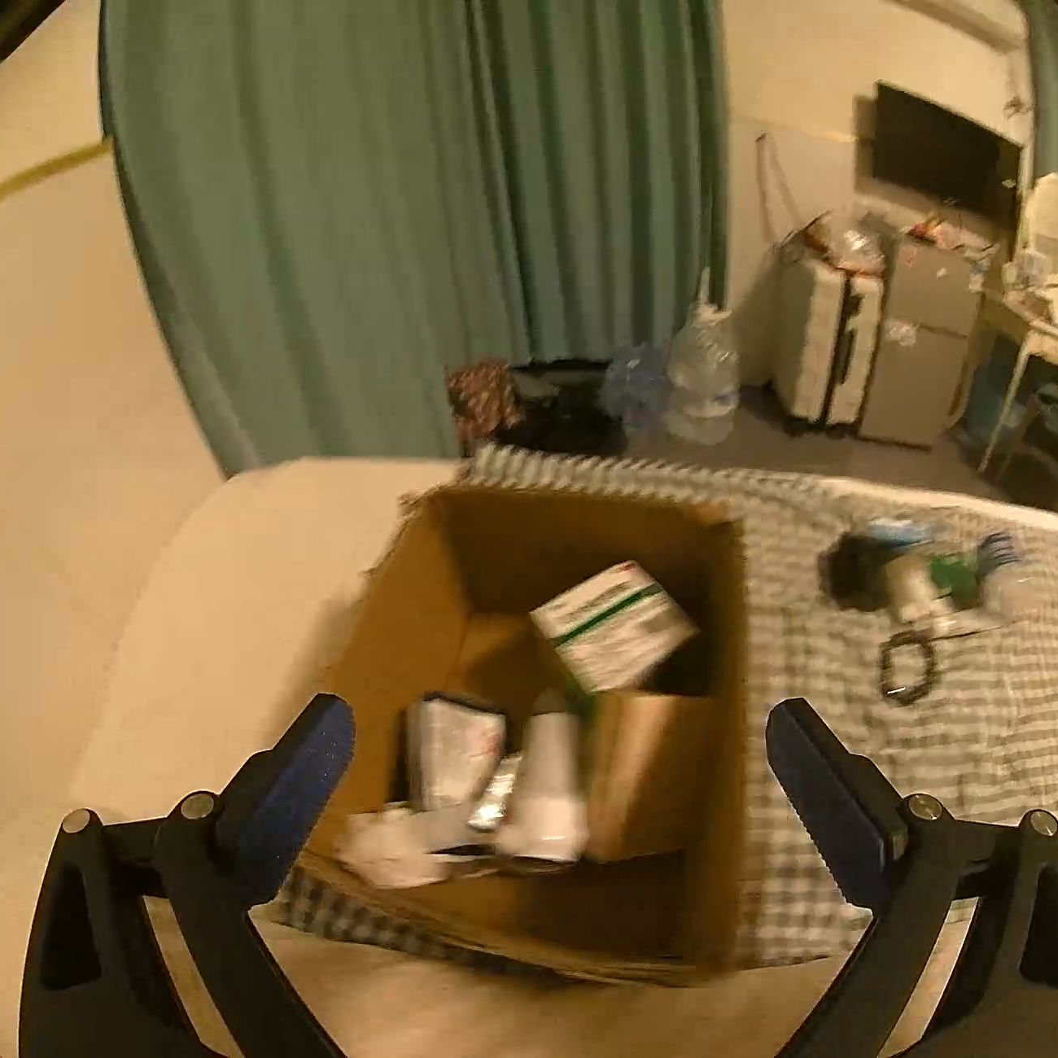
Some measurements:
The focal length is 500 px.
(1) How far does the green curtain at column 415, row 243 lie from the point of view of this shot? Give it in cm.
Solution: 107.1 cm
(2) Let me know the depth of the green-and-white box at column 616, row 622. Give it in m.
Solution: 0.318 m
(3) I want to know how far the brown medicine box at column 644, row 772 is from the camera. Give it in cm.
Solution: 27.2 cm
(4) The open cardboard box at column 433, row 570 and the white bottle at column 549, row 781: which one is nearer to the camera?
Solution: the white bottle
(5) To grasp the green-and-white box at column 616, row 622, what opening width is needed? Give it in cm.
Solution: 8.6 cm
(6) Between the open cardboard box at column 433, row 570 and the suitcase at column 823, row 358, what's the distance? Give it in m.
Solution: 1.581 m
